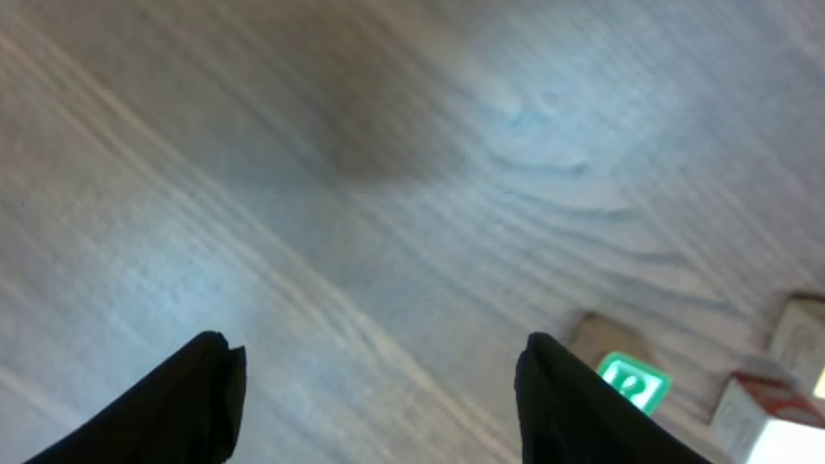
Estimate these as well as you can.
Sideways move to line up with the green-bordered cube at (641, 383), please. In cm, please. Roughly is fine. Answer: 12 cm to the right
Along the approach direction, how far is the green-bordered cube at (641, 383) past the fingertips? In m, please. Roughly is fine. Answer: approximately 0.09 m
